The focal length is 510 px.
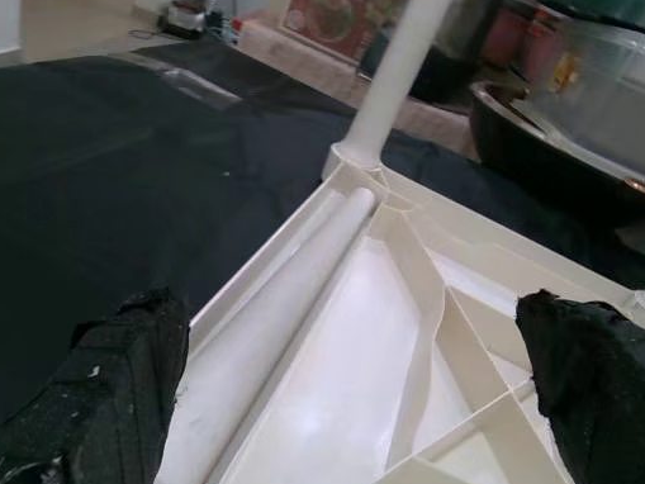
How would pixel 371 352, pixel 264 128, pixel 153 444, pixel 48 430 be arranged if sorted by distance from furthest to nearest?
1. pixel 264 128
2. pixel 371 352
3. pixel 153 444
4. pixel 48 430

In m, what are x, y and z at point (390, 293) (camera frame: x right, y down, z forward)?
(0.050, 0.038, 0.373)

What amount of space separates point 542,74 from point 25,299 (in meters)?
0.82

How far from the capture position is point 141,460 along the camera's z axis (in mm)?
77

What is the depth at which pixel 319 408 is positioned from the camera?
0.26 meters

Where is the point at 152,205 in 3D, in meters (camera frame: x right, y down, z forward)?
(-0.125, -0.026, 0.375)

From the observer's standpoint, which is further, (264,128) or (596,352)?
(264,128)

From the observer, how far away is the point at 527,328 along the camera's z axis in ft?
0.34

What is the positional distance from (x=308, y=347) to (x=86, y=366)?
0.22 meters

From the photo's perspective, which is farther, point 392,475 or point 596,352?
point 392,475

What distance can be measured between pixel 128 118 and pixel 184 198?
0.425 feet

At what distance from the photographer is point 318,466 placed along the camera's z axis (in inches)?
8.94

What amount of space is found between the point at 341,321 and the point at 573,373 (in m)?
0.24

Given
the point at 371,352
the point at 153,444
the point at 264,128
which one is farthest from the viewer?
the point at 264,128

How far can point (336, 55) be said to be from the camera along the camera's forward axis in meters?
1.01

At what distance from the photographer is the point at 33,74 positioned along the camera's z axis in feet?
1.55

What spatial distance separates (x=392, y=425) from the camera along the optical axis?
0.27m

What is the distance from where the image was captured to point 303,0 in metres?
0.99

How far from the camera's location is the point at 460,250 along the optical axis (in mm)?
468

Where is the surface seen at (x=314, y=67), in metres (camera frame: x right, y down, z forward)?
(-0.015, -0.337, 1.002)

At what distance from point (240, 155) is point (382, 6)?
614 millimetres

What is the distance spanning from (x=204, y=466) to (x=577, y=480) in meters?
0.14

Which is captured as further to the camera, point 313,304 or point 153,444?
point 313,304
